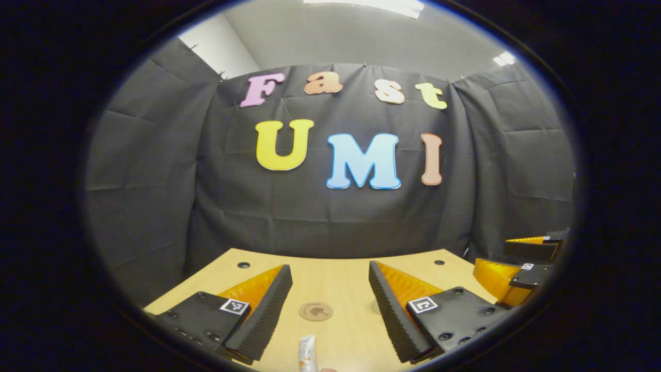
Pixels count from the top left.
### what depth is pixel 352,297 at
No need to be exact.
Approx. 43 cm

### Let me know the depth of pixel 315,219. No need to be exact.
Approx. 89 cm

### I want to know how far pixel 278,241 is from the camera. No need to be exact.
Approx. 89 cm

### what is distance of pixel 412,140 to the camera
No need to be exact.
Approx. 91 cm

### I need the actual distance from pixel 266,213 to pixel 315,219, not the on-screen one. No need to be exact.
Approx. 28 cm

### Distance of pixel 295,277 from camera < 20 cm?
No

